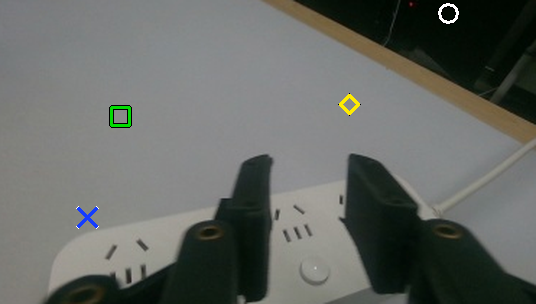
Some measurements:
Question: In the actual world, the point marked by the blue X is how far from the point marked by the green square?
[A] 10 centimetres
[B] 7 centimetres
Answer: [A]

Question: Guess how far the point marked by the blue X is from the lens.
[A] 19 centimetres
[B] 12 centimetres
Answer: [A]

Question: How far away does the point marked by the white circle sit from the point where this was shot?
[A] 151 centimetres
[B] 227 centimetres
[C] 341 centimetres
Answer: [A]

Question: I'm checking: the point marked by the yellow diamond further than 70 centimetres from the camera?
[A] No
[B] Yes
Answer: [A]

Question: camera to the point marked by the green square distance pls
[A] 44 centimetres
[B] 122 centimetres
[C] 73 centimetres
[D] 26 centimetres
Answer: [D]

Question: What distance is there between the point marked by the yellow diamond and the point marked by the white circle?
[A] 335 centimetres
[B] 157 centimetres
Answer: [B]

